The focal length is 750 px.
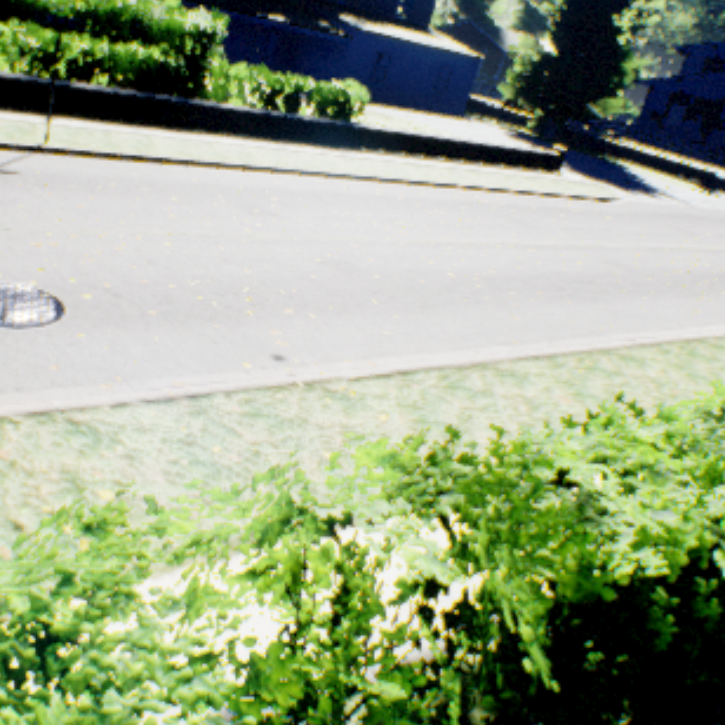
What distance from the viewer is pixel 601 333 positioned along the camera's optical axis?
12.4m

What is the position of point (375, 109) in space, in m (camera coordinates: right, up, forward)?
(0.56, 12.58, 36.43)

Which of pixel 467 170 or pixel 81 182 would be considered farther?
pixel 467 170

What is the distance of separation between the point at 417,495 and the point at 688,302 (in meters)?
13.6

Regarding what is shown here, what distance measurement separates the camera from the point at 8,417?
5.67 m

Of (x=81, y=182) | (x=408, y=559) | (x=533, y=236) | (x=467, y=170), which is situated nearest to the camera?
(x=408, y=559)

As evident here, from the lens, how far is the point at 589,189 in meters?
27.3

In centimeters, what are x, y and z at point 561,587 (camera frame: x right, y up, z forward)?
(76, -87, 322)

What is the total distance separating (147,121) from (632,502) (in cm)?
1700

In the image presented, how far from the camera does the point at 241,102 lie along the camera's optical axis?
21027mm

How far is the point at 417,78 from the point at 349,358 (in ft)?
124

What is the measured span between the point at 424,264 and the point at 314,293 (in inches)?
133

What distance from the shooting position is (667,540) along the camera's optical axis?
372 cm

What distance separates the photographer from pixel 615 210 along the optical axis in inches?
980

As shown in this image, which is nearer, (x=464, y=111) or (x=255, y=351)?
(x=255, y=351)

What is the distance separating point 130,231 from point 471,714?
817 centimetres

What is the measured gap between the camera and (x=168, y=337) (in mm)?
7950

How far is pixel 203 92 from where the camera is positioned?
1940 centimetres

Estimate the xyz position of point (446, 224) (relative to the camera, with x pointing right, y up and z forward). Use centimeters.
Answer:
(176, 307, 1658)

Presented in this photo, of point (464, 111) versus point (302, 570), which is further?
point (464, 111)

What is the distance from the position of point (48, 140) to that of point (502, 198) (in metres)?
12.8

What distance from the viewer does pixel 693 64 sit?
67.8 m

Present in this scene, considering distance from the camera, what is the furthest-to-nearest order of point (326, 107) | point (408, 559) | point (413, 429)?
point (326, 107) → point (413, 429) → point (408, 559)
